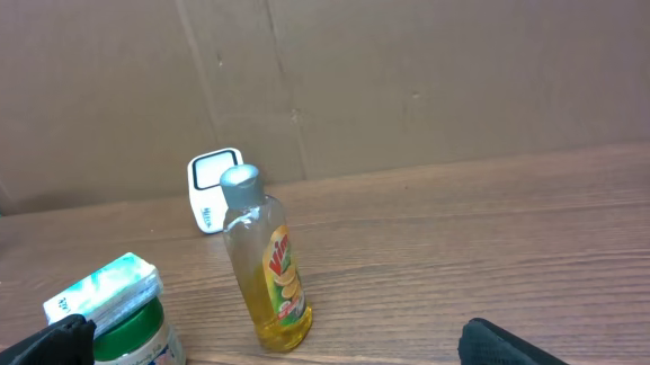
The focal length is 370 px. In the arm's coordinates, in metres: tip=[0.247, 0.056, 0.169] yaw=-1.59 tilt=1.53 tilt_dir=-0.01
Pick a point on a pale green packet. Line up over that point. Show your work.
Pale green packet: pixel (121, 287)
Going straight down, the gripper lands: below the picture
Error right in the picture ≈ -0.145 m
Error up in the picture ≈ 0.143 m
Picture right, in the arm's axes = (cos(yaw), sin(yaw)) = (cos(-1.59), sin(-1.59)) = (-0.019, -1.000)
Picture up, in the arm's axes = (-sin(yaw), cos(yaw)) = (1.000, -0.019)
Move = error right × picture right + error up × picture up = -0.145 × (-0.019, -1.000) + 0.143 × (1.000, -0.019) = (0.146, 0.142) m
New position = tip + move = (0.247, 0.056) + (0.146, 0.142) = (0.393, 0.198) m
Length of the move = √(0.146² + 0.142²) = 0.204 m
Lined up before the move (within 0.02 m)? 0.204 ≥ 0.02, so no
